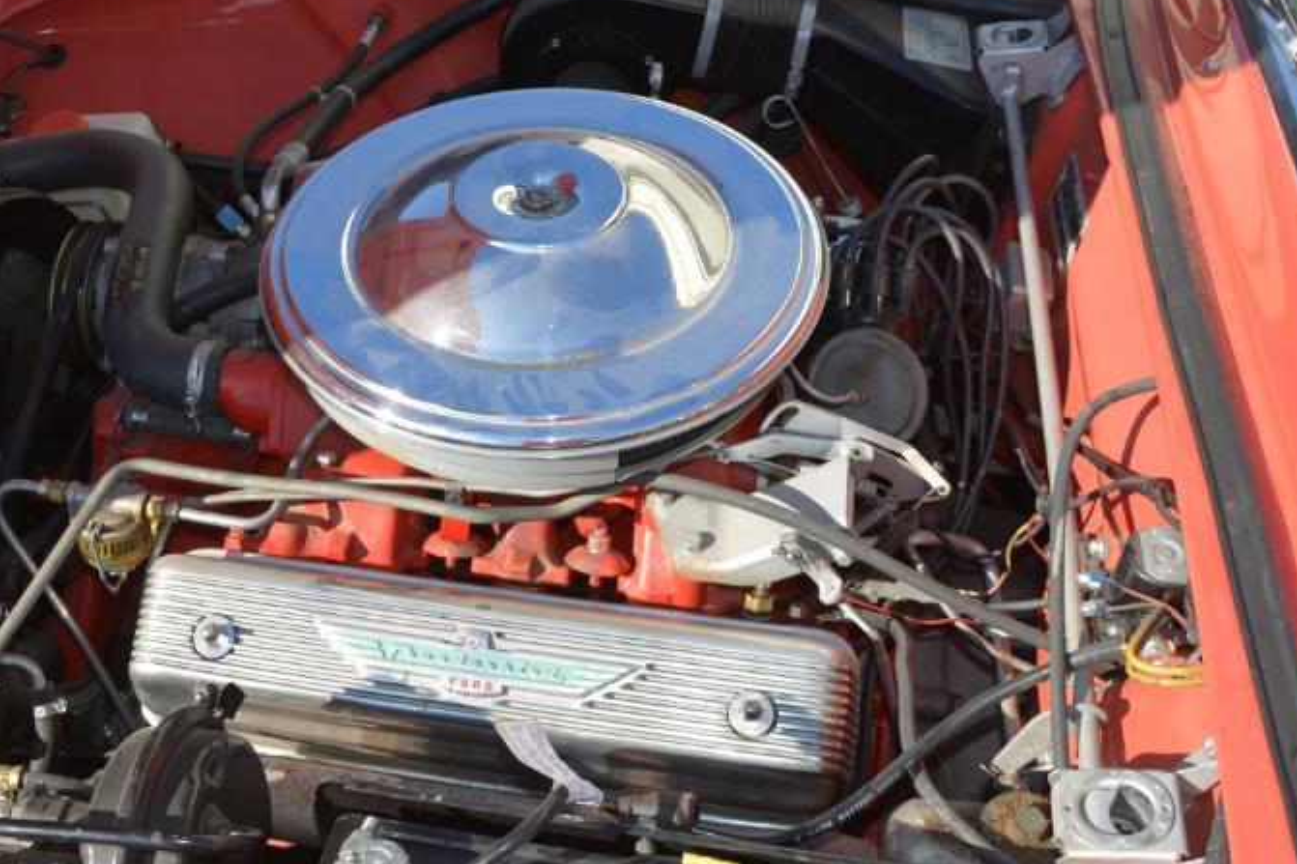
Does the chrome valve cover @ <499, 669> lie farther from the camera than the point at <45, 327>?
nope
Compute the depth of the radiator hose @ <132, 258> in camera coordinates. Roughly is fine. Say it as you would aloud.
one hundred fifty-three centimetres
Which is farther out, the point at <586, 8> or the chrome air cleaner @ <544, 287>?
the point at <586, 8>
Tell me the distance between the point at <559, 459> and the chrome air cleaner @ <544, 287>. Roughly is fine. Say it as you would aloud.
fourteen centimetres
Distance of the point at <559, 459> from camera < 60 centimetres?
nope
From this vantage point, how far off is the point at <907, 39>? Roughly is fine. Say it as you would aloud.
one hundred seventy-two centimetres
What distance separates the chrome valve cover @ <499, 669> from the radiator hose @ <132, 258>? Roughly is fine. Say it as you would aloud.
forty-eight centimetres
